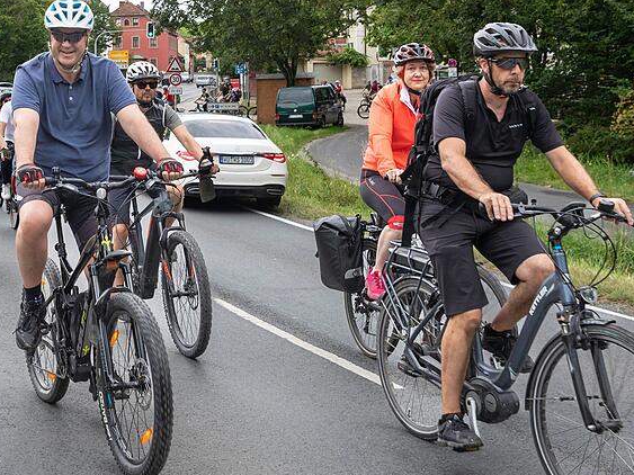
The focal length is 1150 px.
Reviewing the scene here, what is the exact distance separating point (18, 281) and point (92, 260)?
17.7ft

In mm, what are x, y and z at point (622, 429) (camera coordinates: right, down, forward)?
(1135, 714, 4293)

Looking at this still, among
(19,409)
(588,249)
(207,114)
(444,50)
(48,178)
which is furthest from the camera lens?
(444,50)

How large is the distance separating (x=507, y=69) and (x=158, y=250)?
9.78 ft

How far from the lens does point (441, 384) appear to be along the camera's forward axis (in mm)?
5072

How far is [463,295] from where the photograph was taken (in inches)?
194

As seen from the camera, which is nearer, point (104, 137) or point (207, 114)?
point (104, 137)

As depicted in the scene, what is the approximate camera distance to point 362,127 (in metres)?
51.7

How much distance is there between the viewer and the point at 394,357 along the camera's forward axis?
5.88 meters

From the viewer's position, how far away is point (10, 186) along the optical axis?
53.9 feet

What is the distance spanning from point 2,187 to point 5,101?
1297mm

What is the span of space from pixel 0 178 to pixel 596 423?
41.8 ft

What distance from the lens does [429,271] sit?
5.61m

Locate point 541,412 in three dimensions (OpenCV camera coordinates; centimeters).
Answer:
(90, 70, 464)

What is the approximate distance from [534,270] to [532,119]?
707 mm

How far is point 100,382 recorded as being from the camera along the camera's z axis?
5100 millimetres

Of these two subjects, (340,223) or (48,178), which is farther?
(340,223)

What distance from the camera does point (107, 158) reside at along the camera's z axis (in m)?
5.86

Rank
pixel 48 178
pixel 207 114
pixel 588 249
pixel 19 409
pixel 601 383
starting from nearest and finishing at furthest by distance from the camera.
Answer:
pixel 601 383, pixel 48 178, pixel 19 409, pixel 588 249, pixel 207 114

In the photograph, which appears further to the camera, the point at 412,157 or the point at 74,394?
the point at 74,394

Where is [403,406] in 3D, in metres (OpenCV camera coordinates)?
(0.44, 0.85, 5.82)

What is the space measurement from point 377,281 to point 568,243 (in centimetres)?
693

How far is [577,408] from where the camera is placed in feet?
14.6
